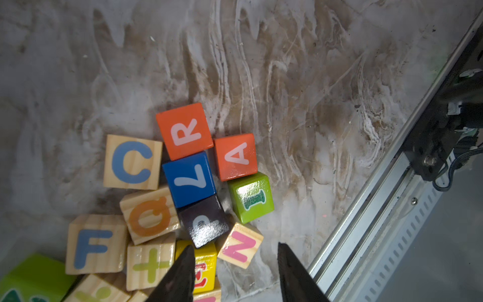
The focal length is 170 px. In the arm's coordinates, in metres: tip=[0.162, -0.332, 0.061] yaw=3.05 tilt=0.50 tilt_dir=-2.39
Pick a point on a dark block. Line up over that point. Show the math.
Dark block: at (203, 219)
Spot straight below the gripper: (222, 223)
Gap right in the image ~ -0.013 m
Gap up in the image ~ 0.005 m
Image right, in the arm's axes = (cos(yaw), sin(yaw)) = (cos(3.05), sin(3.05)) = (-0.996, 0.091)
Image up, in the arm's axes = (-sin(yaw), cos(yaw)) = (-0.091, -0.996)
Move = gap right * image right + gap up * image up = -0.013 * (-0.996, 0.091) + 0.005 * (-0.091, -0.996) = (0.012, -0.006) m
Goal = tip + move = (0.162, -0.332) + (0.012, -0.006) = (0.174, -0.338) m
Length of the move = sqrt(0.012**2 + (-0.006)**2) = 0.013 m
Lined up before moving (within 0.02 m)? 0.013 < 0.02, so yes
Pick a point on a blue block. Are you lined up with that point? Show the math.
Blue block: at (188, 172)
Spot straight below the gripper: (222, 223)
Gap right in the image ~ -0.024 m
Gap up in the image ~ 0.039 m
Image right, in the arm's axes = (cos(yaw), sin(yaw)) = (cos(3.05), sin(3.05)) = (-0.996, 0.091)
Image up, in the arm's axes = (-sin(yaw), cos(yaw)) = (-0.091, -0.996)
Move = gap right * image right + gap up * image up = -0.024 * (-0.996, 0.091) + 0.039 * (-0.091, -0.996) = (0.020, -0.041) m
Goal = tip + move = (0.162, -0.332) + (0.020, -0.041) = (0.182, -0.373) m
Length of the move = sqrt(0.020**2 + (-0.041)**2) = 0.046 m
Lined up (within 0.02 m)? 0.046 >= 0.02, so no
